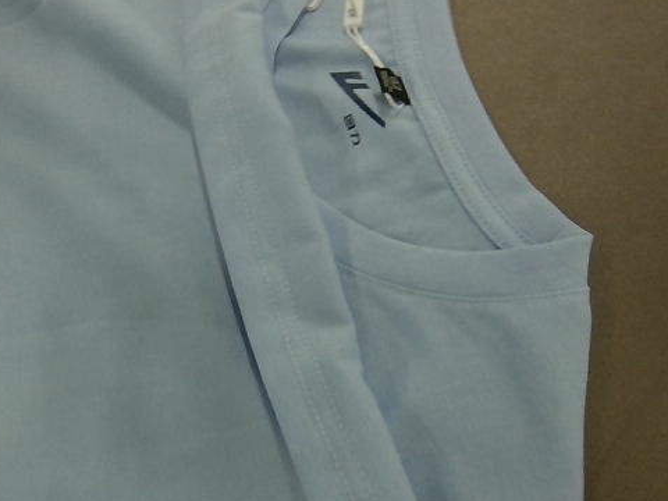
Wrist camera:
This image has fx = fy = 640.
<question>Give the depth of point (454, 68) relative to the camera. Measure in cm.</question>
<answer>Depth: 26.0 centimeters.</answer>
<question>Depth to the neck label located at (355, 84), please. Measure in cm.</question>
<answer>About 26.6 centimeters from the camera.</answer>
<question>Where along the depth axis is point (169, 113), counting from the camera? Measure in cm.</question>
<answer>Around 28.0 centimeters.</answer>
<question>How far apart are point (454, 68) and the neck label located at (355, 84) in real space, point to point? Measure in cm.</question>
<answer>About 3.9 centimeters, straight-line.</answer>
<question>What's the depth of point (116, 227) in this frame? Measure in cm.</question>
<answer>It's about 26.3 centimeters away.</answer>
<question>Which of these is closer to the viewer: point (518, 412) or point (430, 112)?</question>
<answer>Point (518, 412), by the look of it.</answer>
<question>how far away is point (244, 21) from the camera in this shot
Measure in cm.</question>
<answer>Close to 29.0 centimeters.</answer>
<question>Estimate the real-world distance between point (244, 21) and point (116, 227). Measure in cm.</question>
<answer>Estimated: 10.9 centimeters.</answer>
